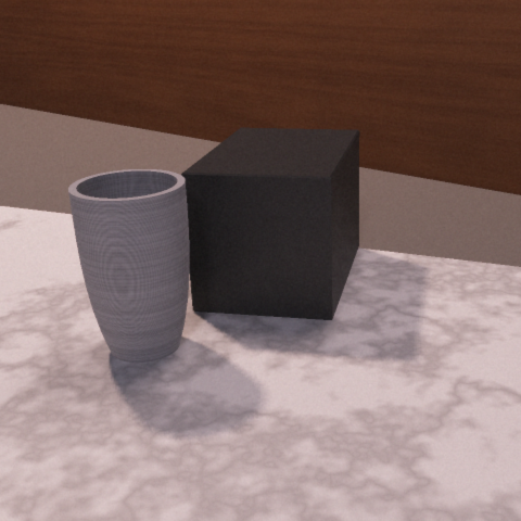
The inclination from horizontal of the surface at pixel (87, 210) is 90°.
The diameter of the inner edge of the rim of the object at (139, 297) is 0.041 m.
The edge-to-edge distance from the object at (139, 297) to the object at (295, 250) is 0.015 m.
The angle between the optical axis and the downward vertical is 68°.
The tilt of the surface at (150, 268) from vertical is 3°.
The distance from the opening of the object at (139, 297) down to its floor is 0.067 m.
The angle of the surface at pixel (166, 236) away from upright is 1°.
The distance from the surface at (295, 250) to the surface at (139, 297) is 0.078 m.
